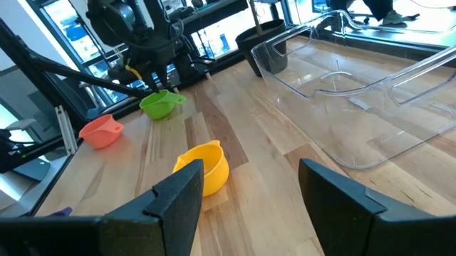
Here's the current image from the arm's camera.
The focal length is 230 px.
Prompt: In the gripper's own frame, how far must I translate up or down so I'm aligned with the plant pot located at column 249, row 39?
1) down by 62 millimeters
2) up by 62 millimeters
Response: 2

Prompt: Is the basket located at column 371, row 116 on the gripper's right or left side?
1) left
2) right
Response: 2

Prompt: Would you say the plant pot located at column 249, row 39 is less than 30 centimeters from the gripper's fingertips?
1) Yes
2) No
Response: 2

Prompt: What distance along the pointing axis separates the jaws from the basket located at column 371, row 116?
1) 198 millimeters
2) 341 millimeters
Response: 1

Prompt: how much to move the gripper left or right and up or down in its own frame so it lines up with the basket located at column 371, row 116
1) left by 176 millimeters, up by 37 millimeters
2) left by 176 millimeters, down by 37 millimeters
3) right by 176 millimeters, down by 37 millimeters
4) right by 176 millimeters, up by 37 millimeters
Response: 3

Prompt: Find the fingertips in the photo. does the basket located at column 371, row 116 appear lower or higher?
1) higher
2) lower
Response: 1

